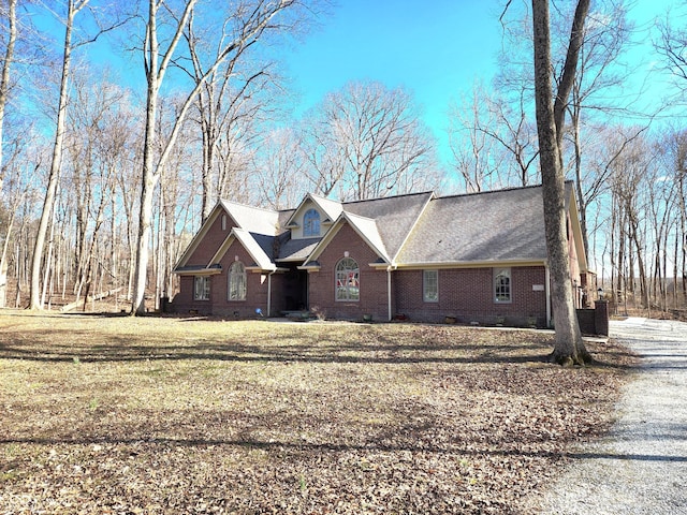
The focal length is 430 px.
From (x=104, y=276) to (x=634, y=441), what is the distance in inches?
2389

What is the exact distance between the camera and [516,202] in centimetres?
1975

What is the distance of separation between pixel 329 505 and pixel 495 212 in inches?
717

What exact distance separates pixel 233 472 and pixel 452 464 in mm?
2112

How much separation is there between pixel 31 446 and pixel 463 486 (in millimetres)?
4296

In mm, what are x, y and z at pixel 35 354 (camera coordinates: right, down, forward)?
(-6791, 2145, 9539)

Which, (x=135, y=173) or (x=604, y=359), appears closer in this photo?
(x=604, y=359)

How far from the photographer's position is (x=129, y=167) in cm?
3362

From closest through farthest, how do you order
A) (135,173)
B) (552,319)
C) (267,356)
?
(267,356)
(552,319)
(135,173)

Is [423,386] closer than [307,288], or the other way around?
[423,386]

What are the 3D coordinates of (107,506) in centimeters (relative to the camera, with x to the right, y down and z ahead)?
(-180, 190, 329)

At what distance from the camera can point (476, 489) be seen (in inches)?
147

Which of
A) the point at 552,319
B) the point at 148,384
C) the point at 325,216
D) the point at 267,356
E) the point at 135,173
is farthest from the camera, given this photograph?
the point at 135,173

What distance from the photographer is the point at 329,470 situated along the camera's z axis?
406 cm

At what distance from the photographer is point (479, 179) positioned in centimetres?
3591

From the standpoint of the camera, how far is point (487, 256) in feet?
56.3

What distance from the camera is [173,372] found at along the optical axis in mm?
8180

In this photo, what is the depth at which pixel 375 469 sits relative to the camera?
13.5 feet

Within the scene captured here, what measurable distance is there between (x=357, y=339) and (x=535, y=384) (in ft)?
19.6

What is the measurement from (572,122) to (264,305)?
21241 mm

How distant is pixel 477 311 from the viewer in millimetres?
17594

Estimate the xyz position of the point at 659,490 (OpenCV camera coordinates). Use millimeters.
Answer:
(2741, 2025, 3746)

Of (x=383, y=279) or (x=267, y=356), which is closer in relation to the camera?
(x=267, y=356)
